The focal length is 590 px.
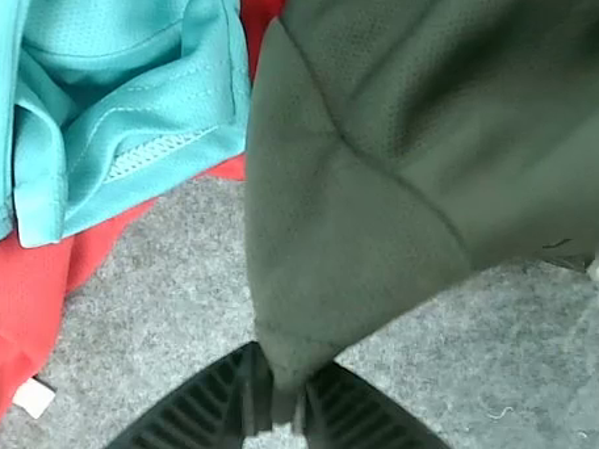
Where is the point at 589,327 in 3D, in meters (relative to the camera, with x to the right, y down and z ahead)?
(0.106, 0.038, 0.214)

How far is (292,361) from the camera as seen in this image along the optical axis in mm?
124

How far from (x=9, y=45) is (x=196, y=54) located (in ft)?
0.14

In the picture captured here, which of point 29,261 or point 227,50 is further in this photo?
point 29,261

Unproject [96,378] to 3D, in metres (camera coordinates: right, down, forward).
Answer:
(-0.079, 0.060, 0.229)

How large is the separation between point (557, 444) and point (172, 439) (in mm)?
182

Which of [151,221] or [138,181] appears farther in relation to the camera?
[151,221]

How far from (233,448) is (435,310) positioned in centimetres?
12.6

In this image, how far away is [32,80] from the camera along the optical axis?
0.16m

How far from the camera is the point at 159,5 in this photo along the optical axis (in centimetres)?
16.3

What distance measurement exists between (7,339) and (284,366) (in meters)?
0.11

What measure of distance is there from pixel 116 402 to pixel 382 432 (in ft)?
0.53

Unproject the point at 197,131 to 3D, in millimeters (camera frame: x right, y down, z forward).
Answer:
(-28, -26, 166)

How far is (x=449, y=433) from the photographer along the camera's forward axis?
0.23 meters

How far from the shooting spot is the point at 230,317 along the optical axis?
22.1 cm

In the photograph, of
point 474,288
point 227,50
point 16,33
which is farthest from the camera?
point 474,288

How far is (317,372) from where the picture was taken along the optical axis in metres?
0.12

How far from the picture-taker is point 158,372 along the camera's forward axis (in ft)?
0.74

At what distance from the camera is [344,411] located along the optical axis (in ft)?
0.35

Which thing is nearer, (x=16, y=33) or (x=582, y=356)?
(x=16, y=33)

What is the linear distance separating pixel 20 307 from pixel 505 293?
16.3 cm

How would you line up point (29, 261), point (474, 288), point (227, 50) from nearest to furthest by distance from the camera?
point (227, 50), point (29, 261), point (474, 288)

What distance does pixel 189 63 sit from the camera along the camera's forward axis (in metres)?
0.16
